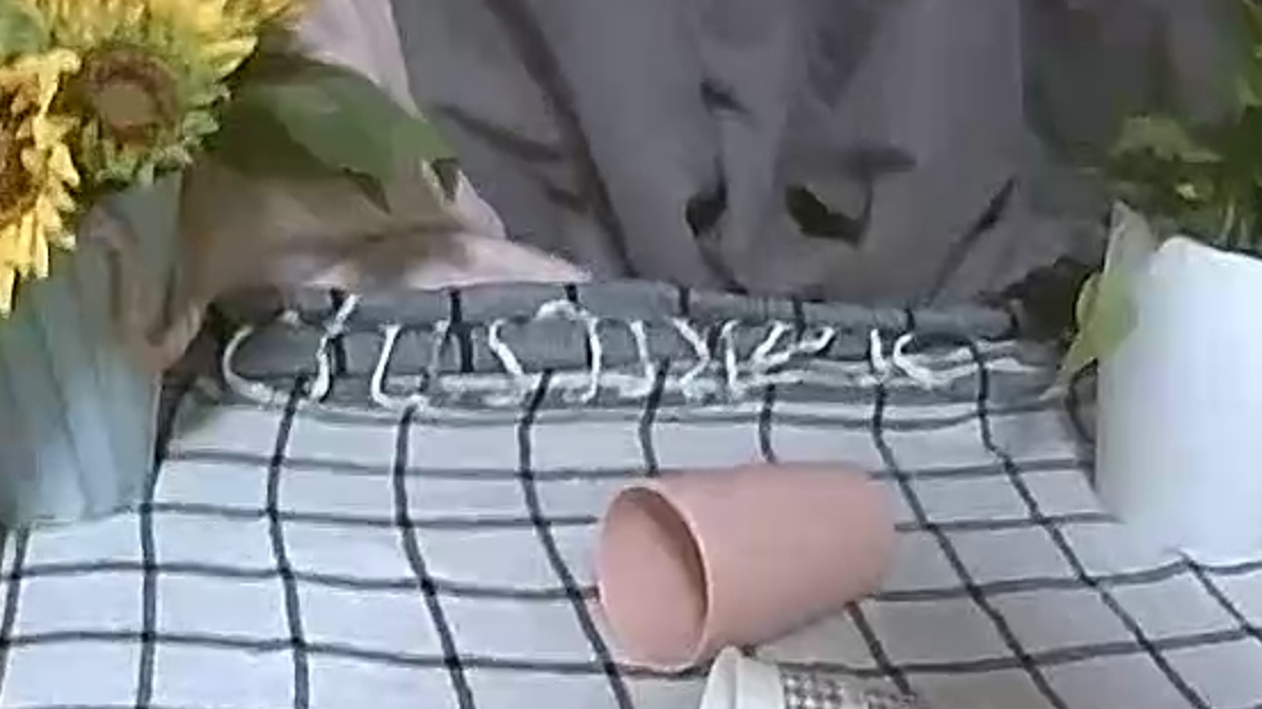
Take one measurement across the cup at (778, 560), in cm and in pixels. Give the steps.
Real span ≈ 12.2 cm
Edges: (597, 579), (893, 549)
Apparent span = √((893 − 597)² + (579 − 549)²) = 298 px
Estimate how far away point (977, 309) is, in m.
0.744
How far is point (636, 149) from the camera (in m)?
0.702
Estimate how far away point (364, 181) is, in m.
0.700
